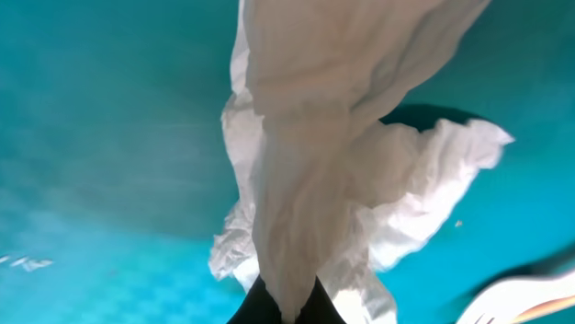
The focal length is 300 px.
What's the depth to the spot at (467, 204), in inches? That's 4.4 inches.
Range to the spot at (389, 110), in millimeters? I'd say 95 millimeters.
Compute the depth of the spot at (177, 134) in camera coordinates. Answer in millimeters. 101 millimeters from the camera.
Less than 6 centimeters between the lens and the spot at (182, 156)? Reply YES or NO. NO
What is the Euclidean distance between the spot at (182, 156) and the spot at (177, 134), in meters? Roughly 0.008 meters.
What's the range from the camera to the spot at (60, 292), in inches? Looks like 6.1 inches.
